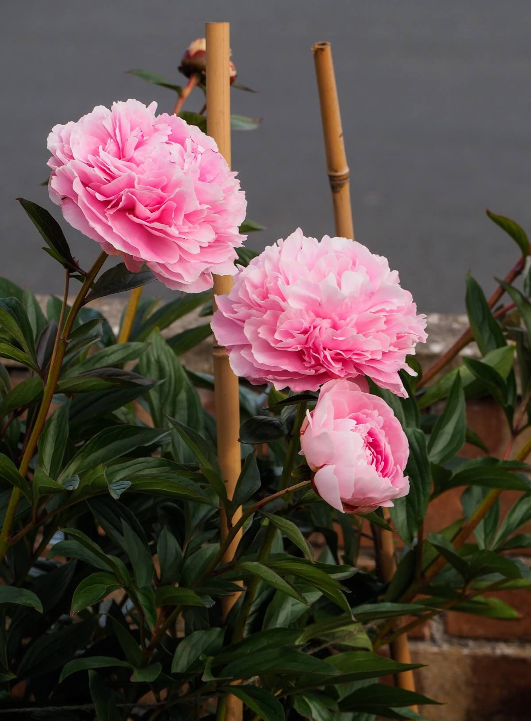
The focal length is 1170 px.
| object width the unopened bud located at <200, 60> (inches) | 1.7 |
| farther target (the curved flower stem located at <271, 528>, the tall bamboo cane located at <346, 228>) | tall bamboo cane |
